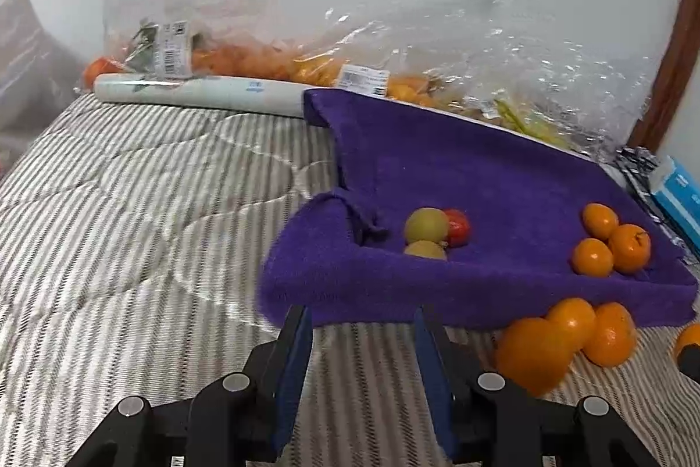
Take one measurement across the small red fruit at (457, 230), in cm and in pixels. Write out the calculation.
Actual size: about 2.3 cm
Opposite edges: (455, 209), (459, 245)
Size in the image = sqrt((459 - 455)^2 + (245 - 209)^2) = 36 px
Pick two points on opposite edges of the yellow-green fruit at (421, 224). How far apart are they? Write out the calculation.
Actual size: about 2.6 cm
Opposite edges: (404, 225), (448, 224)
Size in the image = sqrt((448 - 404)^2 + (225 - 224)^2) = 44 px
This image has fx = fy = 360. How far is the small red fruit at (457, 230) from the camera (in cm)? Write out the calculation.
Depth = focal length * actual size / size in the image = 360 * 2.3 / 36 = 23.0 cm
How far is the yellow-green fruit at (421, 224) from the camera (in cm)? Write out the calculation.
Depth = focal length * actual size / size in the image = 360 * 2.6 / 44 = 21.3 cm
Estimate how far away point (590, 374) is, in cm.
17.4
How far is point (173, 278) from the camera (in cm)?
16.4
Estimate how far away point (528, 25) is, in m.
0.439
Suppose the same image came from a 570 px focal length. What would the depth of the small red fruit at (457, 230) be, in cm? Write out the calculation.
Depth = focal length * actual size / size in the image = 570 * 2.3 / 36 = 36.4 cm
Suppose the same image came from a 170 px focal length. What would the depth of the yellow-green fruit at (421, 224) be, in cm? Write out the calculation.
Depth = focal length * actual size / size in the image = 170 * 2.6 / 44 = 10.0 cm
